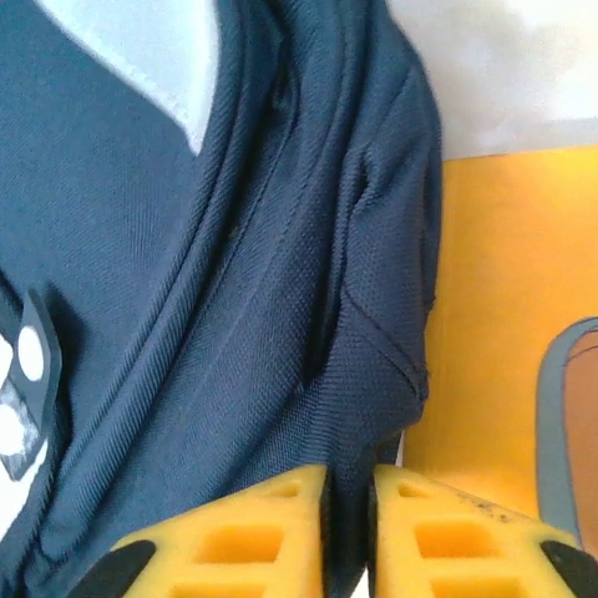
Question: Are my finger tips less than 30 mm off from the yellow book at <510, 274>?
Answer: no

